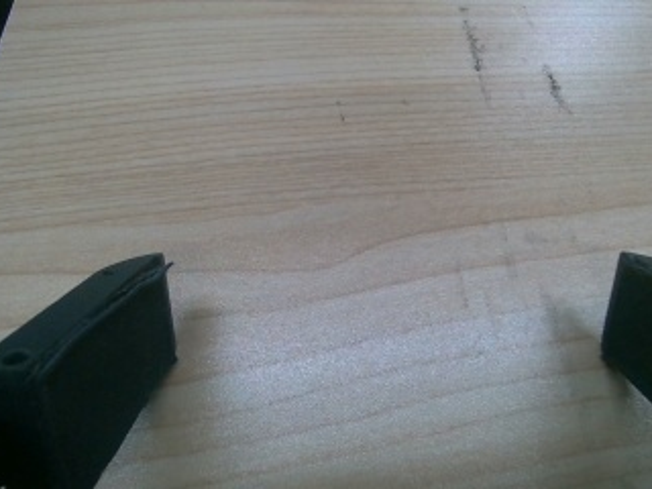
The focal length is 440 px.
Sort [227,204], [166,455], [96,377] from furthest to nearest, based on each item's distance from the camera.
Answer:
[227,204] → [166,455] → [96,377]

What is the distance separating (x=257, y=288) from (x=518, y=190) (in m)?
0.071

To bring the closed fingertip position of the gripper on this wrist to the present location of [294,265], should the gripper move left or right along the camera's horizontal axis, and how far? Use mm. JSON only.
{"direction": "left", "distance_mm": 21}

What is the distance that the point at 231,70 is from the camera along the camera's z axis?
0.136 metres

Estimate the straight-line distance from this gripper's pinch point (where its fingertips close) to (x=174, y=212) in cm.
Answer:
5.5

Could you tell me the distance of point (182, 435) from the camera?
0.091m

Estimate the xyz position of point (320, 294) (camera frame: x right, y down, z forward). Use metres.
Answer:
(-0.001, 0.012, 0.103)

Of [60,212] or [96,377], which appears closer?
[96,377]

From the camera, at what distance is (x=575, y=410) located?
9.0 cm

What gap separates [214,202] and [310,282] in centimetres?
3.4

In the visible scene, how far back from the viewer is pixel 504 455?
0.284 feet

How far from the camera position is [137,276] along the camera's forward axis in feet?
0.250

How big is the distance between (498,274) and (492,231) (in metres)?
0.011

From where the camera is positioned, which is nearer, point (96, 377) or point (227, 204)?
point (96, 377)

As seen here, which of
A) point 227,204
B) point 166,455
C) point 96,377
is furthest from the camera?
point 227,204

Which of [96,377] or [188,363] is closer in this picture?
[96,377]

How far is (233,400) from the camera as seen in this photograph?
9.3cm

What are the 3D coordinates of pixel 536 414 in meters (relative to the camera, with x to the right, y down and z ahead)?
(0.044, 0.035, 0.089)

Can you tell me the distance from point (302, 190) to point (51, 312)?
0.216 feet

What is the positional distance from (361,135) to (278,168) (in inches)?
0.99

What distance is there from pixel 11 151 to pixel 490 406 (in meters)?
0.140

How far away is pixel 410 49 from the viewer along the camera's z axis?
0.452 feet

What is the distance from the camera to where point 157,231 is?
0.112 meters

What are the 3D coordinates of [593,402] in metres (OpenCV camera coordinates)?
(0.056, 0.033, 0.090)

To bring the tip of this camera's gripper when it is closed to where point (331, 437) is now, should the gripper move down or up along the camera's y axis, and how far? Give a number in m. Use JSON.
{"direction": "down", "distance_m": 0.032}

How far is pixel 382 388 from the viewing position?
0.306 ft

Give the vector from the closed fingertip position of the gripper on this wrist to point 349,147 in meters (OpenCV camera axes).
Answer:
(-0.007, -0.034, 0.009)
